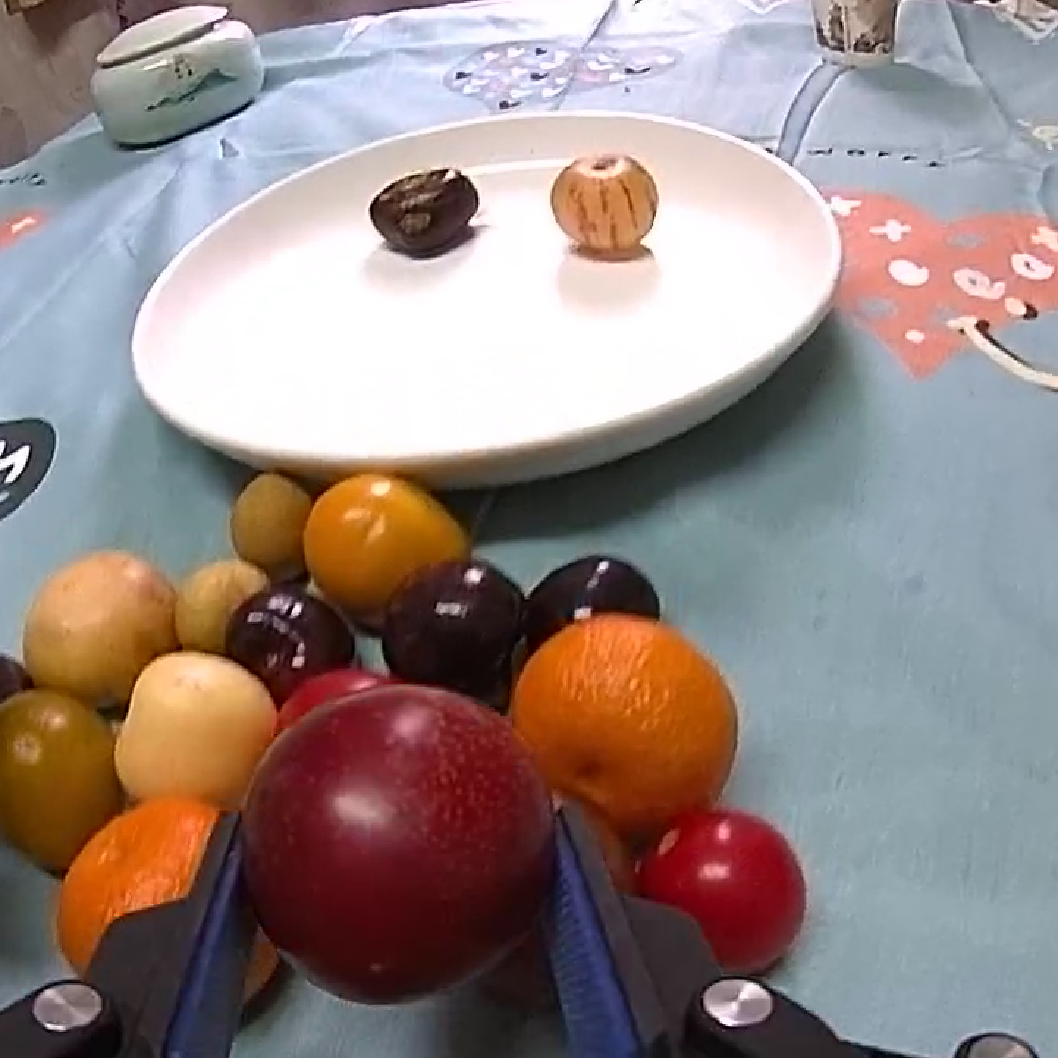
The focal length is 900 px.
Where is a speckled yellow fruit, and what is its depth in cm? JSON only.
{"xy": [373, 531], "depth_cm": 21.5}
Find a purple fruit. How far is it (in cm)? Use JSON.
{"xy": [593, 584], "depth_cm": 19.9}
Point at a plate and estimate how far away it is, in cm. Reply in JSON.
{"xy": [291, 339], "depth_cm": 33.2}
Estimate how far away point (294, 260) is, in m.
0.368
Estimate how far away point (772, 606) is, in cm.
20.8
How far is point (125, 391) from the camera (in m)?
0.349
